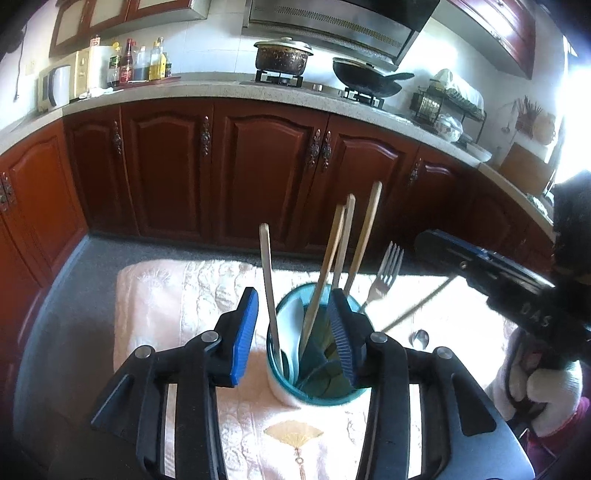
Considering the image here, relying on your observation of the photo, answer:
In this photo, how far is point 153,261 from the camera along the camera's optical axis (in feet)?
1.047

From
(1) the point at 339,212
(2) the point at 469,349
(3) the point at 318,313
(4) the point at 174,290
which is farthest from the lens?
(2) the point at 469,349

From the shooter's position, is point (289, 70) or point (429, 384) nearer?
point (429, 384)

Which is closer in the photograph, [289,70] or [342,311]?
[342,311]

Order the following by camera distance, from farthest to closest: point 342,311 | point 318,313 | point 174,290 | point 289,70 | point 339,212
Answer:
point 289,70, point 174,290, point 318,313, point 339,212, point 342,311

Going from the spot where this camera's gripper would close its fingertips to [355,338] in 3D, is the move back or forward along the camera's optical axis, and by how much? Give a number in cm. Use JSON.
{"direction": "back", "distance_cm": 5.2}

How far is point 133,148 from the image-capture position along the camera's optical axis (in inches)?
27.20

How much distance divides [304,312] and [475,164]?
1.127m

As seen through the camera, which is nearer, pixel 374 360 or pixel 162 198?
pixel 374 360

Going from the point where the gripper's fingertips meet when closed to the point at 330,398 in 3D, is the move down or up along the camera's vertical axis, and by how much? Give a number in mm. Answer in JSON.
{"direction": "down", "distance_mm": 108}

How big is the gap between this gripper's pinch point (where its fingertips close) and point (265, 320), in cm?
19.9

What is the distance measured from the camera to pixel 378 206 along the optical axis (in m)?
0.956

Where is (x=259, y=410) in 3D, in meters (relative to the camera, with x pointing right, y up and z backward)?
(-0.042, -0.213, -0.229)

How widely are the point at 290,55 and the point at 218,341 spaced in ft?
3.170

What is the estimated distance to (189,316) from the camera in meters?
0.278

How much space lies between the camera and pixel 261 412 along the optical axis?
0.227 metres

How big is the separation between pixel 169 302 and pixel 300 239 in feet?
2.683

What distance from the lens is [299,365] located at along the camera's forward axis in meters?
0.228

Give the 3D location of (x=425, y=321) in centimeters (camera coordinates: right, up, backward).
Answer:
(25.5, -15.3, -36.4)

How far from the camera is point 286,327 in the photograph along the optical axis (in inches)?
8.21

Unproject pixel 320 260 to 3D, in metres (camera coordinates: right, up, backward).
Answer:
(0.142, -0.093, -1.160)

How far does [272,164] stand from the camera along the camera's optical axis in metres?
0.812

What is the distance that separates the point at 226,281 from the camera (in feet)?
1.045

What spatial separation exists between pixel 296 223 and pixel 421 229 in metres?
0.667

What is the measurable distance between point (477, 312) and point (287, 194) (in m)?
0.775

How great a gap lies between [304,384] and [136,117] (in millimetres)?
949

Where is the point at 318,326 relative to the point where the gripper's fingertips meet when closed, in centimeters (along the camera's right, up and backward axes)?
(3.0, -5.9, -11.1)
